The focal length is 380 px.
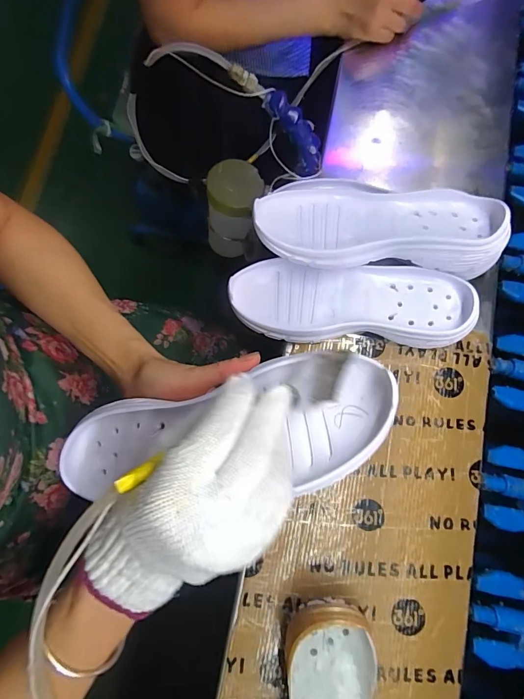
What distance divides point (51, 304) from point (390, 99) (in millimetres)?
482

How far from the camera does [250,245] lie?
55.4 cm

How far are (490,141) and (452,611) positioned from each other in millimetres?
551

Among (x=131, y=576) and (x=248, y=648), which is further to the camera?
(x=248, y=648)

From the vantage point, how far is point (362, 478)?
1.343 ft

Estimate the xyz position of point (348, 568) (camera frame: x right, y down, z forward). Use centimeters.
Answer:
(8.8, 22.3, 39.2)

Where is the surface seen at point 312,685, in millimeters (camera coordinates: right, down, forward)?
(46, 307, 351)

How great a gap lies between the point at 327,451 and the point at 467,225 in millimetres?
306

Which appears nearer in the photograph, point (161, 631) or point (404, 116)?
point (404, 116)

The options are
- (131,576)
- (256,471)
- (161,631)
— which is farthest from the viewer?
(161,631)

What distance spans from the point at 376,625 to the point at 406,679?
2.26 inches

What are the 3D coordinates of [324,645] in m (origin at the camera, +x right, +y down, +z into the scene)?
(0.058, 0.278, 0.361)

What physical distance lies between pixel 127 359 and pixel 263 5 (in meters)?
0.48

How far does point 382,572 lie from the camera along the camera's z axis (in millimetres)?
392

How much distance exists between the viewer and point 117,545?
0.22m

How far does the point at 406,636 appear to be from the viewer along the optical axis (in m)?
0.38

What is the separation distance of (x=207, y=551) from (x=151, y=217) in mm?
1056

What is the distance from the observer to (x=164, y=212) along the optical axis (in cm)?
105.2

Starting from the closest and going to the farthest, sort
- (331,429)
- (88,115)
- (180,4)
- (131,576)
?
1. (131,576)
2. (331,429)
3. (180,4)
4. (88,115)

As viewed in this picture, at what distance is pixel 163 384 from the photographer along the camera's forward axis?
12.03 inches

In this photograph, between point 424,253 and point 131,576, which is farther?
point 424,253

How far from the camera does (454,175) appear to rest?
1.571 feet

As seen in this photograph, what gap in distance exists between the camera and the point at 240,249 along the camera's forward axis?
22.37 inches
